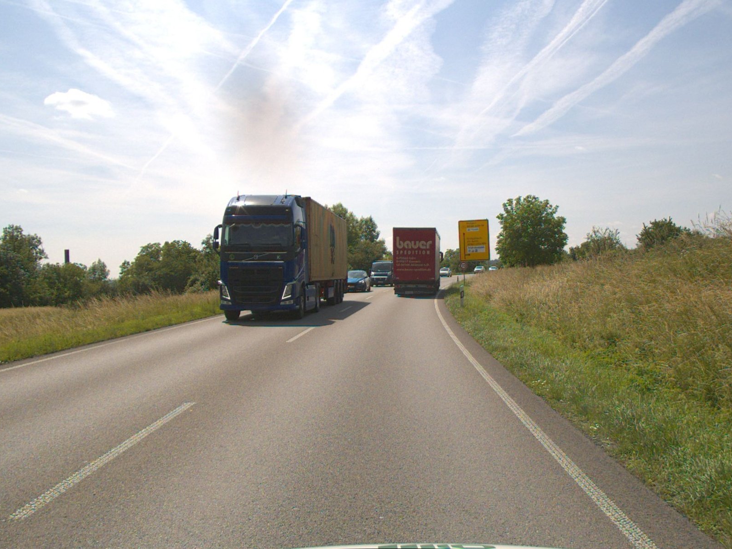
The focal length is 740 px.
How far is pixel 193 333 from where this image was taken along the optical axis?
62.1ft

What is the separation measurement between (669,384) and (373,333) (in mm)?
9986

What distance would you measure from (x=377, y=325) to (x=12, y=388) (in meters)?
12.2

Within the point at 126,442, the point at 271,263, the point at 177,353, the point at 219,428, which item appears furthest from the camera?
the point at 271,263

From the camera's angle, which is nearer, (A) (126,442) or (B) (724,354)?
(A) (126,442)

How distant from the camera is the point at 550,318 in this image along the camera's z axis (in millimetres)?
18632

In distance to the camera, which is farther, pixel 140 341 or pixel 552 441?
pixel 140 341

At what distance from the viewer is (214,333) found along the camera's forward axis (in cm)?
1873

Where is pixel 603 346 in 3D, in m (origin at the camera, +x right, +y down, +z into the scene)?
(4.27, 1.24, 13.13)

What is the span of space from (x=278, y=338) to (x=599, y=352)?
7485mm

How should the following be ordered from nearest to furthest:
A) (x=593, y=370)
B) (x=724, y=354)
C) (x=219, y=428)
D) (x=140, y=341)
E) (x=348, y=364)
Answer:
(x=219, y=428) → (x=724, y=354) → (x=593, y=370) → (x=348, y=364) → (x=140, y=341)

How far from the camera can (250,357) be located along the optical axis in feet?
43.4

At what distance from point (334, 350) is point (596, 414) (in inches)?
291

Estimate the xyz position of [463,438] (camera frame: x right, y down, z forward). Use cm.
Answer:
(91, 145, 685)

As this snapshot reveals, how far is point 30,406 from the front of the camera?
28.1 feet

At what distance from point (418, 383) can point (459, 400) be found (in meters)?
1.55

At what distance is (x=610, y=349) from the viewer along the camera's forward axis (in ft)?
41.9

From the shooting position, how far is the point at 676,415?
23.0 feet

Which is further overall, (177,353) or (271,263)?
(271,263)

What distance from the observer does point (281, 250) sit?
23.9m

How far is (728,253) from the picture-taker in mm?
13492

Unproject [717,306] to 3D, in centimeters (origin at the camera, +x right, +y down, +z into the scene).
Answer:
(456, 40, 941)

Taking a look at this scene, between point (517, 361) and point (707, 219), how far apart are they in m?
6.26
